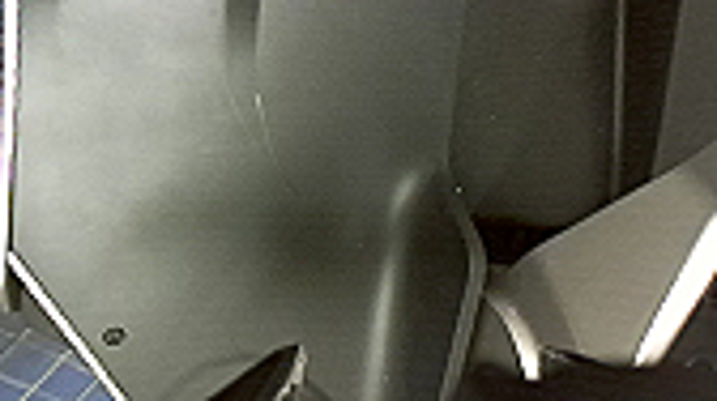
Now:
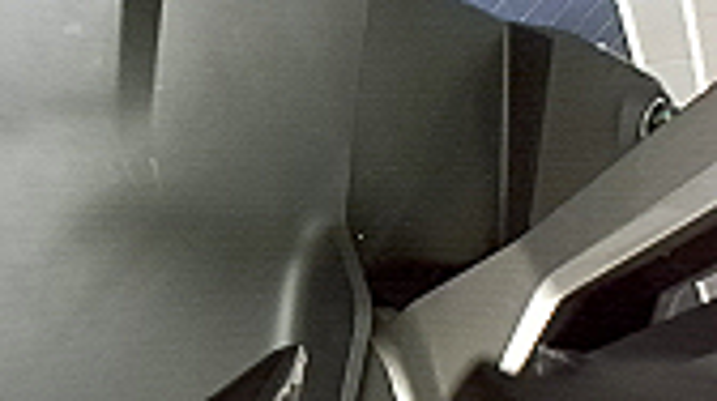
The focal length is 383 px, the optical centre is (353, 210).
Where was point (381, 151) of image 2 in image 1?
[481, 98]
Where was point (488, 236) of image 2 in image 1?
[598, 192]
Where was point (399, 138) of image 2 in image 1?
[500, 84]
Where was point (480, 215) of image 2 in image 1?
[589, 171]
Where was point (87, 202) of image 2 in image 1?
[198, 146]
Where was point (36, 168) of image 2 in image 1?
[151, 111]
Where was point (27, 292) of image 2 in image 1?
[148, 234]
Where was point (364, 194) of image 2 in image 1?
[463, 145]
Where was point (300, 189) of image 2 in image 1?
[402, 135]
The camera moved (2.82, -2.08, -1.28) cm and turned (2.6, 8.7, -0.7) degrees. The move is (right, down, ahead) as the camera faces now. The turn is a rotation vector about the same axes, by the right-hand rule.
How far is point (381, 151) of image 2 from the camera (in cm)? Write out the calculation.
Same point in image 1: (481, 98)
Lens distortion: small
With the camera's turn undone = (481, 98) rotated by (-2.6, -8.7, 0.7) degrees = (419, 122)
Parallax in x = 419 - 381 = 38 px
Pixels from centre = 419 - 353 = 66 px
Depth = (focal length · move right - pixels from centre · move ahead) / parallax = (383 · 2.82 - 66 · (-1.28)) / 38 = (1080.06 - (-84.48)) / 38 = 1164.54 / 38 = 30.6 cm
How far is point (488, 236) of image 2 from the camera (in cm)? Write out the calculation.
Same point in image 1: (598, 192)
Lens distortion: small
With the camera's turn undone = (598, 192) rotated by (-2.6, -8.7, 0.7) degrees = (523, 213)
Parallax in x = 523 - 488 = 35 px
Pixels from centre = 523 - 353 = 170 px
Depth = (focal length · move right - pixels from centre · move ahead) / parallax = (383 · 2.82 - 170 · (-1.28)) / 35 = (1080.06 - (-217.6)) / 35 = 1297.66 / 35 = 37.1 cm
